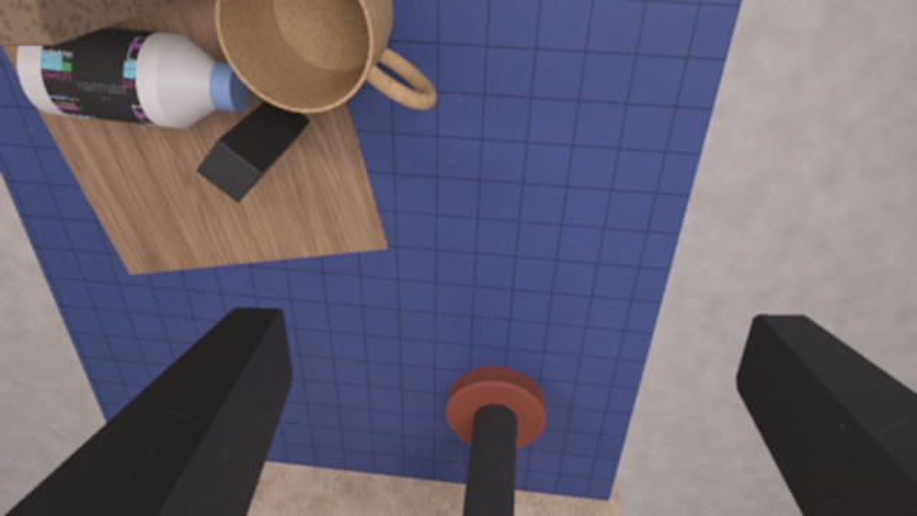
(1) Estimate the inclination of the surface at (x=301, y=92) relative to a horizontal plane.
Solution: about 88°
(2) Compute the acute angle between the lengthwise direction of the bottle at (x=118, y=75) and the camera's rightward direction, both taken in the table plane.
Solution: about 4°
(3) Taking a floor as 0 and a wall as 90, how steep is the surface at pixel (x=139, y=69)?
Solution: about 29°
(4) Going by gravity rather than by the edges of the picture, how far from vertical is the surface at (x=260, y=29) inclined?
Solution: about 4°
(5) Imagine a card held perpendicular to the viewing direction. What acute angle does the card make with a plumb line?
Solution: about 57°
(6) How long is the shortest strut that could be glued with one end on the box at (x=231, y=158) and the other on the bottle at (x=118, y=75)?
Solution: about 6 millimeters
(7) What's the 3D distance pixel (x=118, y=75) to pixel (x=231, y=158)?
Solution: about 94 millimeters
